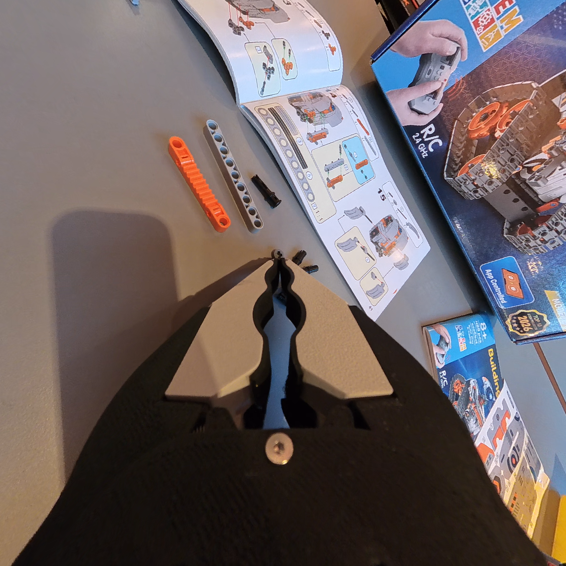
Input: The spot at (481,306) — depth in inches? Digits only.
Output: 11.1
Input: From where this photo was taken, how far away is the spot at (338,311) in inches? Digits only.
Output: 3.7
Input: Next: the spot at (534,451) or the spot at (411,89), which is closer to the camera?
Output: spot at (411,89)
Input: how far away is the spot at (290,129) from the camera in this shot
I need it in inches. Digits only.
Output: 6.8
